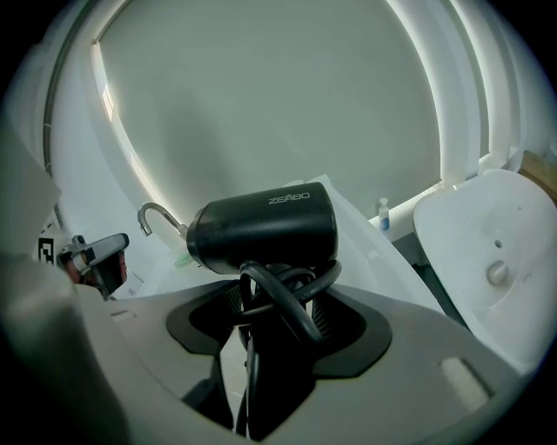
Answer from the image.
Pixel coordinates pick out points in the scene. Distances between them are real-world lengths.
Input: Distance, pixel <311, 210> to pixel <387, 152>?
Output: approximately 66.2 cm
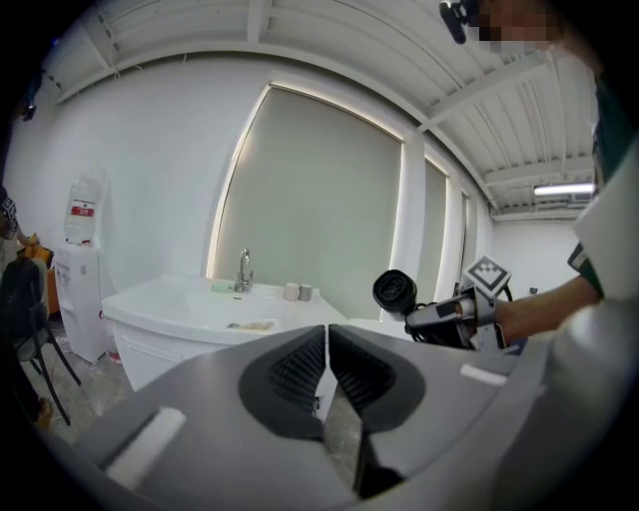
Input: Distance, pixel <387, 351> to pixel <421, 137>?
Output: approximately 229.7 cm
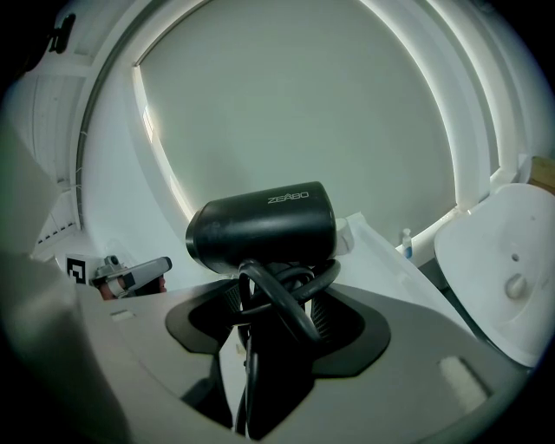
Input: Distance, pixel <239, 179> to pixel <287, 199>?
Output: approximately 53.9 cm
